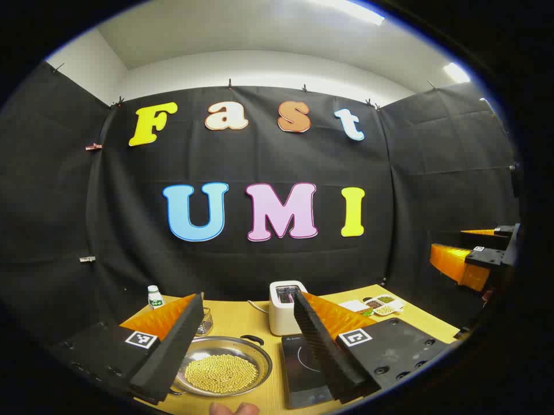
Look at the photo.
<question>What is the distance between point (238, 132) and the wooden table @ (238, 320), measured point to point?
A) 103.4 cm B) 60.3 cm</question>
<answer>A</answer>
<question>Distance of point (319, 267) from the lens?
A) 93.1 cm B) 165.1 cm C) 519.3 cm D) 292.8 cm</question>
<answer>A</answer>
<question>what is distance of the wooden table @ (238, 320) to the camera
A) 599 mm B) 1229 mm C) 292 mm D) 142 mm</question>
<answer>A</answer>
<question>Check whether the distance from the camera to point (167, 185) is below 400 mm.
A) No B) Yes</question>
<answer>A</answer>
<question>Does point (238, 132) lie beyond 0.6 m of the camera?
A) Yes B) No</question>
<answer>A</answer>
